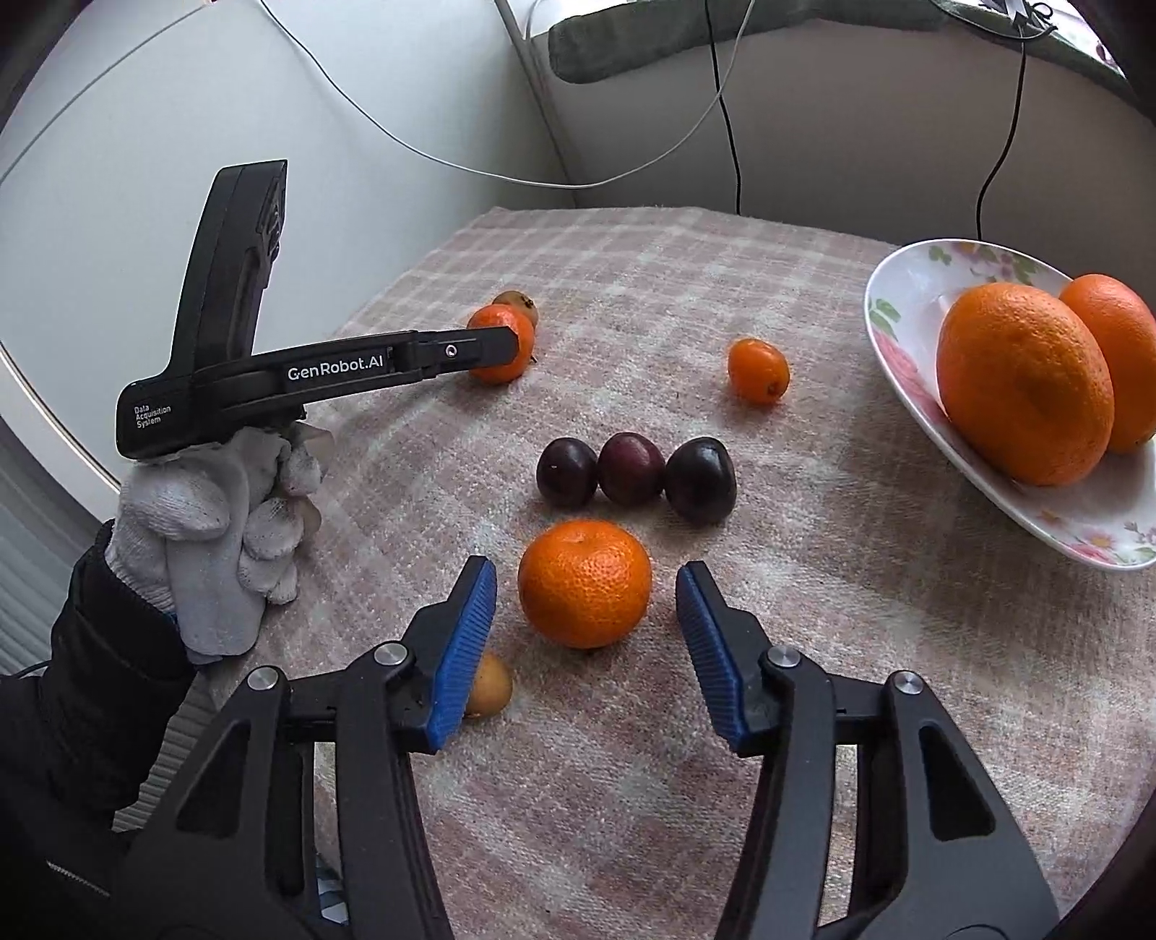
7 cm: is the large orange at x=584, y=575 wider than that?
no
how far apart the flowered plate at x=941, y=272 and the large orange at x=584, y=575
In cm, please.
around 21.1 cm
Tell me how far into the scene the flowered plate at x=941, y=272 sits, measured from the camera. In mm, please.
around 147 mm
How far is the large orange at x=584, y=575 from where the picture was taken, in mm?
around 109 mm
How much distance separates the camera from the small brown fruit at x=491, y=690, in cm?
around 11.0 cm
